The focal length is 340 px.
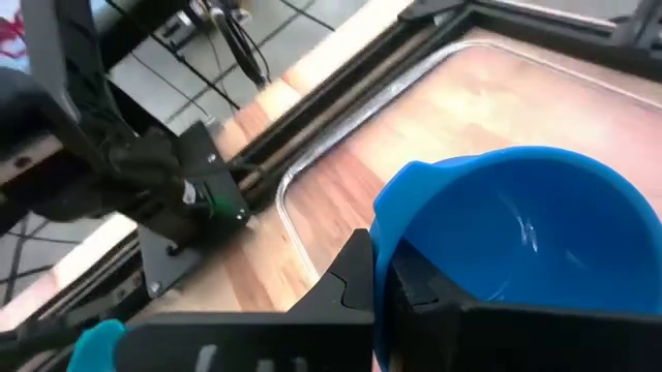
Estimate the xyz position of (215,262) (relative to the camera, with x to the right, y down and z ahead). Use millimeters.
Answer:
(-122, 75, 339)

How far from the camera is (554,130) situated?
253mm

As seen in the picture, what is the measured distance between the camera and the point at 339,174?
1.078 ft

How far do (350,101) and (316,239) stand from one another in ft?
0.540

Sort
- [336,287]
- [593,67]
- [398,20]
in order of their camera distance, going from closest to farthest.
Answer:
[336,287], [593,67], [398,20]

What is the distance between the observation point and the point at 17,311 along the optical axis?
45.7 cm

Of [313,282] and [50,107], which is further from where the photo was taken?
[313,282]

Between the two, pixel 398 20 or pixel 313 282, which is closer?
pixel 313 282

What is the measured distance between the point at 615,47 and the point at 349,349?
1.047ft

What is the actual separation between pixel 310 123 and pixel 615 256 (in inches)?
12.73

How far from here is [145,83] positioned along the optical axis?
9.808ft

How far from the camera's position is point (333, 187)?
32.3 centimetres

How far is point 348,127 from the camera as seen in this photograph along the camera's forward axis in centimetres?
35.7

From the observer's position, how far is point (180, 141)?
456 mm

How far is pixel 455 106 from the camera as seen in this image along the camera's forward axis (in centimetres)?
30.9

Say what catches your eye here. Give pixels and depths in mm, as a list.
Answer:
- blue cup (517, 238): 122 mm

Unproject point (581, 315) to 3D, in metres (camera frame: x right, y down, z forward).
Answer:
(0.026, 0.013, 0.035)

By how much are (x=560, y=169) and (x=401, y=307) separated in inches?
2.56
